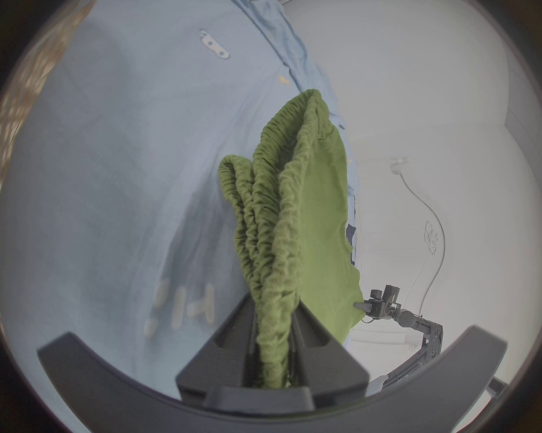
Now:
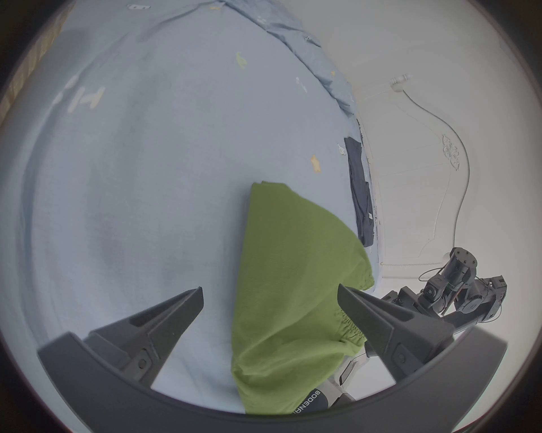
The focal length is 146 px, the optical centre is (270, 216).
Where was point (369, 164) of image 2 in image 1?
[356, 238]
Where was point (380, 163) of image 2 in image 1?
[366, 238]
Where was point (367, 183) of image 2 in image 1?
[353, 264]
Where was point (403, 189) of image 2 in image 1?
[382, 266]
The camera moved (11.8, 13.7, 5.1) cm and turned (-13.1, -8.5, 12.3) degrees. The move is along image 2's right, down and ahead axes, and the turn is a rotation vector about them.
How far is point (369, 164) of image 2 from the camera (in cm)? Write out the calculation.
Match in image 1: (356, 238)
Lens distortion: too large to triangulate
Depth ≈ 82.1 cm
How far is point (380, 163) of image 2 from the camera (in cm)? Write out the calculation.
Match in image 1: (366, 238)
Lens distortion: too large to triangulate
Depth ≈ 77.2 cm
